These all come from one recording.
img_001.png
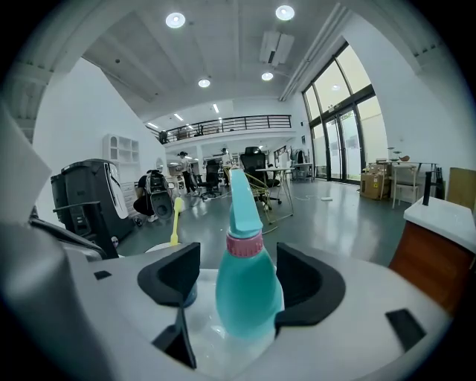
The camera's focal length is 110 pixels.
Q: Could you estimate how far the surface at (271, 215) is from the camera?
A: 4.9 ft or so.
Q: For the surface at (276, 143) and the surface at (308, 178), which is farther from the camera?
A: The surface at (276, 143) lies farther out.
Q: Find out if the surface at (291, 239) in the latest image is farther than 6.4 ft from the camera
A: No
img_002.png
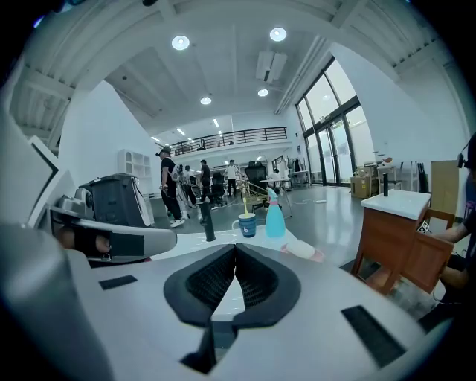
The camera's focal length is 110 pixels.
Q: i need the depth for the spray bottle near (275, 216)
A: 1.4 ft.
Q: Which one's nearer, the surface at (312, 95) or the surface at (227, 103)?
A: The surface at (312, 95), by the look of it.
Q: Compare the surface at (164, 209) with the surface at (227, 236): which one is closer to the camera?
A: The nearer one is the surface at (227, 236).
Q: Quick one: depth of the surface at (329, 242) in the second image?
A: 2.9 ft, roughly.
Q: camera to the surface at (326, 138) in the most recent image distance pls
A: 10.8 ft or so.
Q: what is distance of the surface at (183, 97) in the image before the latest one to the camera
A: The camera is 13.8 ft from the surface at (183, 97) in the image before the latest one.
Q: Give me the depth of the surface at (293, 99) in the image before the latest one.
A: It's 13.9 ft away.
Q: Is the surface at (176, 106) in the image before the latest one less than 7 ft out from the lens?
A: No
